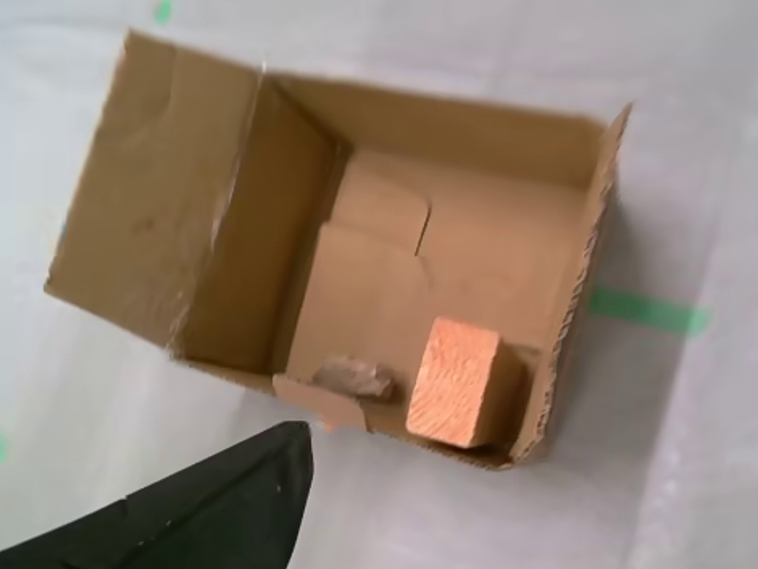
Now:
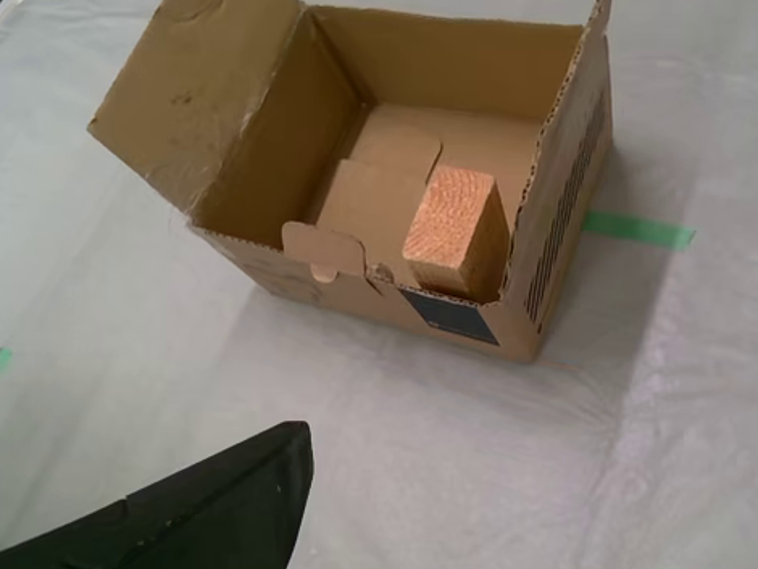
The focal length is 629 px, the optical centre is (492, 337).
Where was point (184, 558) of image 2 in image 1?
on the gripper
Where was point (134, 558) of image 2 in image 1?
on the gripper
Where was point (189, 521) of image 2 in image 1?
on the gripper
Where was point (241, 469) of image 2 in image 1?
on the gripper
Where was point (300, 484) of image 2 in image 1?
on the gripper
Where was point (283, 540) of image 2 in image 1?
on the gripper
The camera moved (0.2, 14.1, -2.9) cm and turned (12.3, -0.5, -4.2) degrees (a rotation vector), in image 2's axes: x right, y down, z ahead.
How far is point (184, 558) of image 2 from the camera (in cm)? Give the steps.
Match in image 1: it moves with the camera, so can't triangulate
Depth by eye ≈ 7.0 cm
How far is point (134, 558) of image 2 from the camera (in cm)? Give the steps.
Match in image 1: it moves with the camera, so can't triangulate
Depth by eye ≈ 6.2 cm
